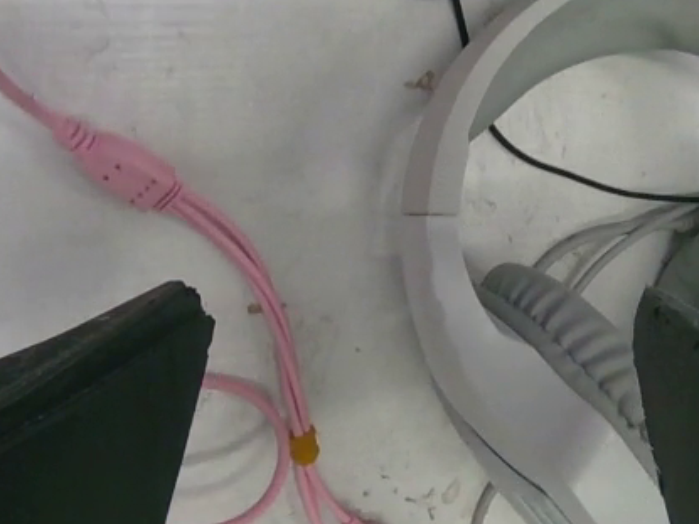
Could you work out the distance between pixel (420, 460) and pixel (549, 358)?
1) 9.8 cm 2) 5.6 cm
1
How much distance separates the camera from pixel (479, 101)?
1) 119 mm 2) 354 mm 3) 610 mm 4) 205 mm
4
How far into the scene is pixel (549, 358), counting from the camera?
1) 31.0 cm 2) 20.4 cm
2
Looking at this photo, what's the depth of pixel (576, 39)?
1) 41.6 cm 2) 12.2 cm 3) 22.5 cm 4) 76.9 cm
3
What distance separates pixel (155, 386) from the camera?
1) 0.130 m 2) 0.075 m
1
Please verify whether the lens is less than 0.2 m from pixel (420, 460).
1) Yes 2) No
2
